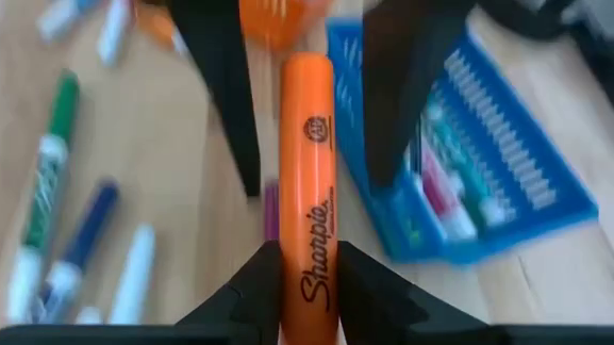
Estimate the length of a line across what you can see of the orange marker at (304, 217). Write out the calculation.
True span ≈ 1.5 cm
Edges: (280, 217), (335, 217)
Span in pixels = 335 − 280 = 55 px
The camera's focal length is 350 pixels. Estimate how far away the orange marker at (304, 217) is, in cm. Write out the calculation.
Depth = focal length × true span / span in pixels = 350 × 1.5 / 55 = 9.5 cm
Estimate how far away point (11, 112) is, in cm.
19.0
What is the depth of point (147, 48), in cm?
23.4
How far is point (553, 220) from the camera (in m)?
0.176
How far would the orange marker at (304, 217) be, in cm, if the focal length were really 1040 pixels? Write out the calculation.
Depth = focal length × true span / span in pixels = 1040 × 1.5 / 55 = 28.4 cm
